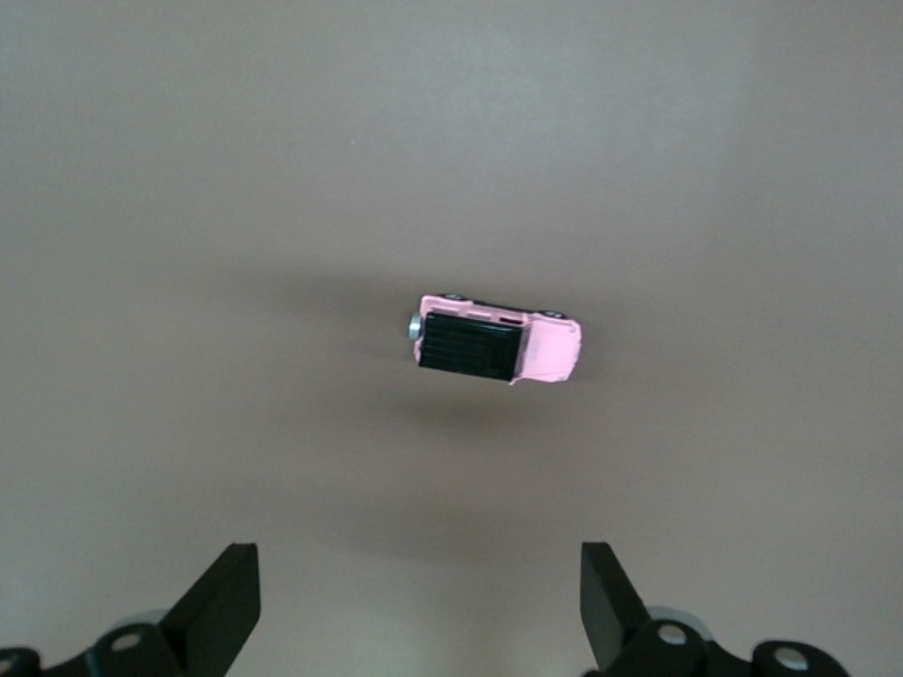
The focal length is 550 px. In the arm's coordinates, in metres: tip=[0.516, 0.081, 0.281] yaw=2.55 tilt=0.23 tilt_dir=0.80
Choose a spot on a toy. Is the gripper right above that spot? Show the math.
Toy: pixel (469, 337)
Going straight down, the gripper lands at: (453, 327)
Offset right in the image: about 0.010 m
Offset up in the image: about -0.008 m
Image right, in the arm's axes = (cos(yaw), sin(yaw)) = (cos(2.55), sin(2.55)) = (-0.830, 0.558)
Image up, in the arm's axes = (-sin(yaw), cos(yaw)) = (-0.558, -0.830)
Move = offset right * image right + offset up * image up = 0.010 * (-0.830, 0.558) + (-0.008) * (-0.558, -0.830) = (-0.004, 0.012) m
Goal = tip + move = (0.516, 0.081) + (-0.004, 0.012) = (0.512, 0.093) m
Distance to move = sqrt((-0.004)^2 + 0.012^2) = 0.013 m
Lined up (within 0.02 m)? 0.013 < 0.02, so yes
